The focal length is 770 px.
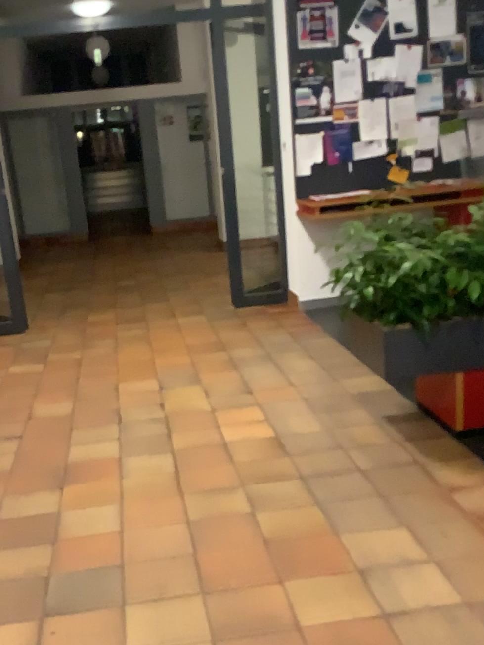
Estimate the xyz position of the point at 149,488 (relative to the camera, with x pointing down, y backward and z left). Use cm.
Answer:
(70, -321, 39)

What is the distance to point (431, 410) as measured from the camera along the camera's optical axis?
12.1 feet

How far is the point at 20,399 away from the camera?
178 inches

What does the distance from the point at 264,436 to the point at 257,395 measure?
61 cm

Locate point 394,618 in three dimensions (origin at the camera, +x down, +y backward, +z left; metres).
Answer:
(0.86, -2.23, -0.44)

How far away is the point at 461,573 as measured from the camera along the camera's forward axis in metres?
2.44

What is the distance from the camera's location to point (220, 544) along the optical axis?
2717 mm

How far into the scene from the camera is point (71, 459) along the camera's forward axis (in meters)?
3.58

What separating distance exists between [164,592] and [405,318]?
1564 millimetres

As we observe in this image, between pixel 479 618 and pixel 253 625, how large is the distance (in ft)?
2.11

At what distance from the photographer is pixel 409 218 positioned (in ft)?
12.3

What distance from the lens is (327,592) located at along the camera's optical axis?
93.7 inches

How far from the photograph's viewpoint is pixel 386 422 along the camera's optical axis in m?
3.79

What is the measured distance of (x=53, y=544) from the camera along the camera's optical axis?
279 centimetres

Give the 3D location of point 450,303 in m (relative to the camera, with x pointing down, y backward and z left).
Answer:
(-0.08, -3.32, -0.87)
